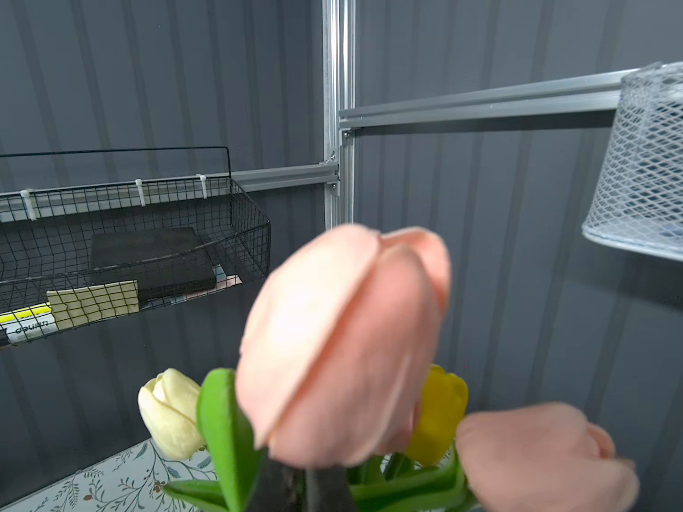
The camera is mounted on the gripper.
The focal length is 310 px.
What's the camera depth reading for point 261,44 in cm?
That's 46.7 centimeters.
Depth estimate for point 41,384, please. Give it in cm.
About 39.8 centimeters.
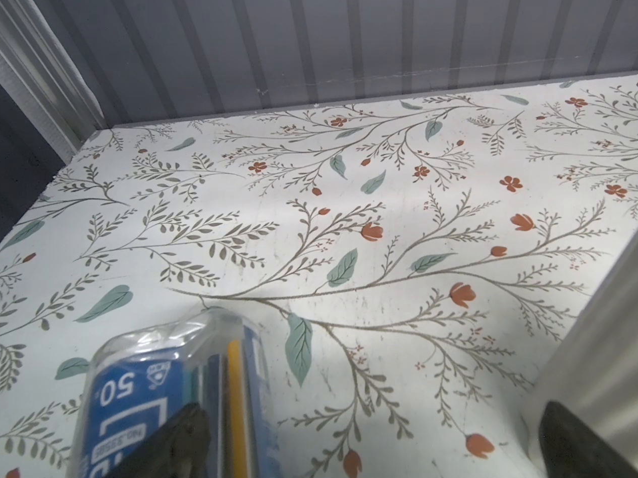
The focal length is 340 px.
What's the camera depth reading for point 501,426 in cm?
That's 14.6 centimeters.
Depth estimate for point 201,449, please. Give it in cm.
About 10.1 centimeters.
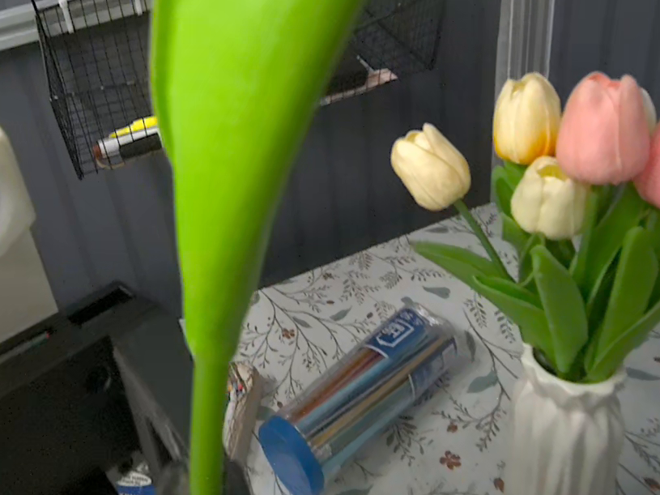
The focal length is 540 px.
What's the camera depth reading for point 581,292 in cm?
That's 32.2 centimeters.
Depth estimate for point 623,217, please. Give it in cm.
About 29.7 centimeters.
